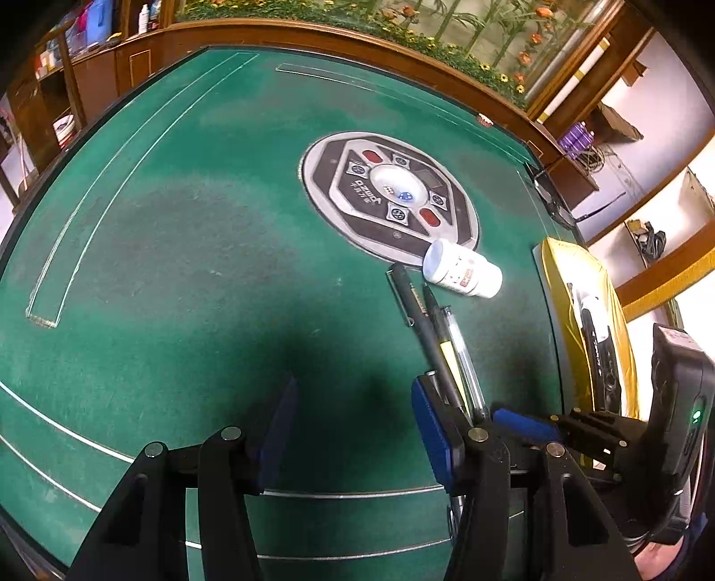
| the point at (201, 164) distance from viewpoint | 19.6 centimetres |
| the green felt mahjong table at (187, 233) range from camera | 16.9 centimetres |
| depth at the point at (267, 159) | 21.9 centimetres |
